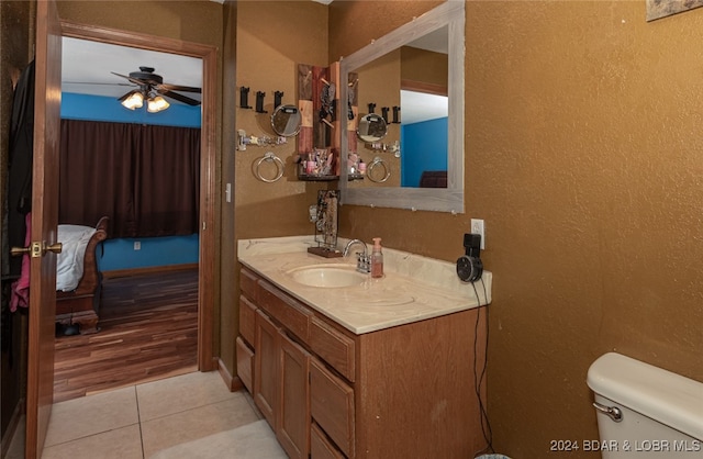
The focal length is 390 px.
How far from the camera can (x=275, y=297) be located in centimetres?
182

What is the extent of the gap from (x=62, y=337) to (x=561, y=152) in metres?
3.87

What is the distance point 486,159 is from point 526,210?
10.3 inches

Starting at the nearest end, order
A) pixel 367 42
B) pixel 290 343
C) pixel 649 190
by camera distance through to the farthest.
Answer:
pixel 649 190 → pixel 290 343 → pixel 367 42

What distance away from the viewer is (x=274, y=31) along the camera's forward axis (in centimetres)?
245

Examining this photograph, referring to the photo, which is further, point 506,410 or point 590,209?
point 506,410

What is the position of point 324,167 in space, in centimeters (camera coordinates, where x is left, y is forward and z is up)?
(17, 246, 39)

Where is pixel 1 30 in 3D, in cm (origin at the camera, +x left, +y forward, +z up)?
(148, 166, 84)

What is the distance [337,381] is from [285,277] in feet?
2.21

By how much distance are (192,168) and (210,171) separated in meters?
3.73

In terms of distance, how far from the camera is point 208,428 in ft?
6.81

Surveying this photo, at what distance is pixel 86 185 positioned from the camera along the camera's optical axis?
5.30 meters

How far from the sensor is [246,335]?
220 cm

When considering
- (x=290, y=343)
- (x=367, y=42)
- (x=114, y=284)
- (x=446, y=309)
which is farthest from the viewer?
(x=114, y=284)

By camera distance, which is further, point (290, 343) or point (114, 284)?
point (114, 284)

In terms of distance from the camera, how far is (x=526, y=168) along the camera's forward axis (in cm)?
137

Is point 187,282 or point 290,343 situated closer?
point 290,343

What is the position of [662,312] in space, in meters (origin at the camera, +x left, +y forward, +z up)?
(-0.83, 1.05, -0.22)

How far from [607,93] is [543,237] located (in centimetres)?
47

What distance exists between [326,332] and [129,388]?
1.86 m

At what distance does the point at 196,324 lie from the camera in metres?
3.68

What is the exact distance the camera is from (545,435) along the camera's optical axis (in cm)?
134

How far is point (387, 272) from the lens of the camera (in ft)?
6.48
